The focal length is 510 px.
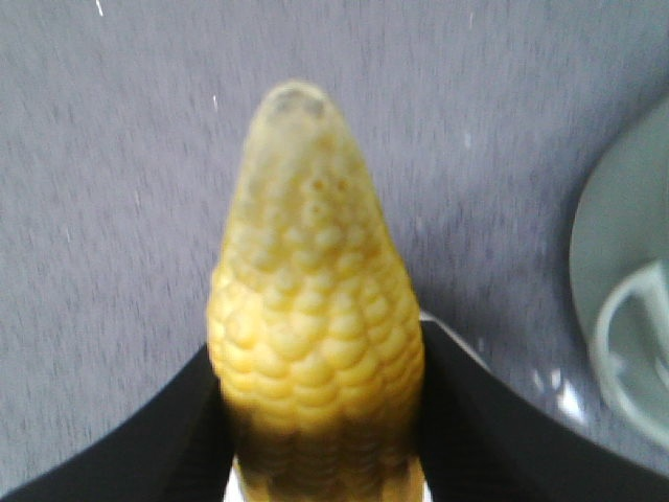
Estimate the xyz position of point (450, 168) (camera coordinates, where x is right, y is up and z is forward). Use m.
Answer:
(0.087, 0.041, 0.351)

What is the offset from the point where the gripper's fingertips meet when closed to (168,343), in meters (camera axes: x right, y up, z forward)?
(-0.102, -0.045, 0.225)

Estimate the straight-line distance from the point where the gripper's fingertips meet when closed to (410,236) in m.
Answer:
0.230

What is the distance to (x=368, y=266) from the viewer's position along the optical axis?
0.086m

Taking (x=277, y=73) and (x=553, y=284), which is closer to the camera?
(x=553, y=284)

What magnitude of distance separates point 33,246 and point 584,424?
38.1 centimetres

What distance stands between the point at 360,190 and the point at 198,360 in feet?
0.145

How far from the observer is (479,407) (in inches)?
3.16

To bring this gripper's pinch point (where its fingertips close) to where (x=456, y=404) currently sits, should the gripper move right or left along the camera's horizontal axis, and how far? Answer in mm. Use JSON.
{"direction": "right", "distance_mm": 21}

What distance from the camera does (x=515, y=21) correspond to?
376mm

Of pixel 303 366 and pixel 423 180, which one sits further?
pixel 423 180

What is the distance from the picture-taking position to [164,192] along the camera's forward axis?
1.230 ft

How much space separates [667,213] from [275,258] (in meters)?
0.183

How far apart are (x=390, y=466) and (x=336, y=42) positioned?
1.141 feet

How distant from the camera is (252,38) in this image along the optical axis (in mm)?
401

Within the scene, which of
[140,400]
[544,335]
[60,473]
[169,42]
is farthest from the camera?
[169,42]

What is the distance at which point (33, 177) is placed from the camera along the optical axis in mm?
394

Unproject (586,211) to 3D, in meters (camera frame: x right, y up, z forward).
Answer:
(0.143, 0.010, 0.281)

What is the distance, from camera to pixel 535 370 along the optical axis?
0.310 meters

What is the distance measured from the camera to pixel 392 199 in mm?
351

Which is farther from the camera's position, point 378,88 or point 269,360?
point 378,88

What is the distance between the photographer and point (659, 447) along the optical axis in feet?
0.955

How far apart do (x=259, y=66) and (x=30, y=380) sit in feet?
0.895

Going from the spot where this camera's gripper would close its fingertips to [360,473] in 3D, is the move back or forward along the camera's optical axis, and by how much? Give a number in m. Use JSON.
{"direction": "back", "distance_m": 0.026}

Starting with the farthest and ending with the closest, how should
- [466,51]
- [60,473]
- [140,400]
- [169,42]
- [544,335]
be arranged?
[169,42] > [466,51] > [140,400] > [544,335] > [60,473]

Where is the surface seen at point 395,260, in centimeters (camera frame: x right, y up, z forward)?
(1.3, -0.6, 9.4)

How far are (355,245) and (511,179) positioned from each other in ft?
0.944
